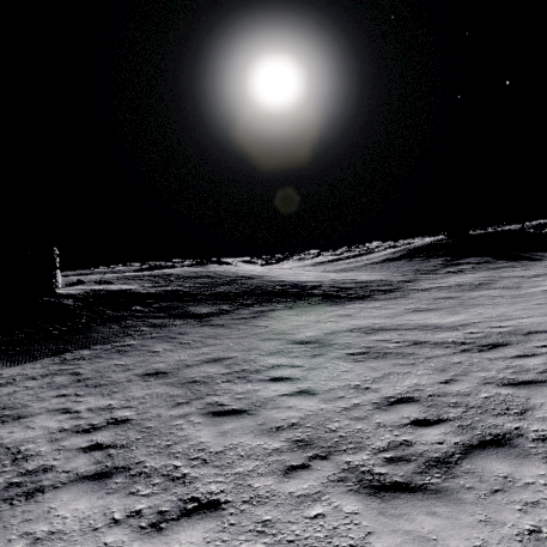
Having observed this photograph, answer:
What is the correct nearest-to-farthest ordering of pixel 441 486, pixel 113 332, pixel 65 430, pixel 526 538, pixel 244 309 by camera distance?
pixel 526 538, pixel 441 486, pixel 65 430, pixel 113 332, pixel 244 309

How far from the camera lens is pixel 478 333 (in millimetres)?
11327

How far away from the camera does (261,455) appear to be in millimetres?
6273

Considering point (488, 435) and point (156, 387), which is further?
point (156, 387)

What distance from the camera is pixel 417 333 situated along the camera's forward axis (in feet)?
40.9

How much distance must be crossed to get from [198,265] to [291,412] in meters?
49.5

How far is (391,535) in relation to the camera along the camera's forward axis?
161 inches

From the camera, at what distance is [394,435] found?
6.26 meters

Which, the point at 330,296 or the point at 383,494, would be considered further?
the point at 330,296

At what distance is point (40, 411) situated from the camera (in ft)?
32.3

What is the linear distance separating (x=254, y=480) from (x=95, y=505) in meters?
2.12

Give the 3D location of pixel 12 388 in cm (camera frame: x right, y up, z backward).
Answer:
(-772, -336, -1221)

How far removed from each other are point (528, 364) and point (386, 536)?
19.9ft

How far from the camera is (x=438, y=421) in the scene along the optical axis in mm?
6404

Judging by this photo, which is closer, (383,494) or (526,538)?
(526,538)

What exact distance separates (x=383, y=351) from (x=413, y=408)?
3.97 metres

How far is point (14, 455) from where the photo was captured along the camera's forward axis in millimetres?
7620

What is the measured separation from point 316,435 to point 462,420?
235 cm

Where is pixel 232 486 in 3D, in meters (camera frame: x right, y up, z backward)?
(-0.53, -2.84, -5.53)

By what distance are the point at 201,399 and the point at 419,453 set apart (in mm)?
5184

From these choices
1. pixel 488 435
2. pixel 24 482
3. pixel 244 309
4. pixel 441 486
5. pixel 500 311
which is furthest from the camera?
pixel 244 309

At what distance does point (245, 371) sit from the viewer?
1077 cm

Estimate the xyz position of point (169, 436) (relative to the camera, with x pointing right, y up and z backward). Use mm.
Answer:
(-1885, -2953, -7495)
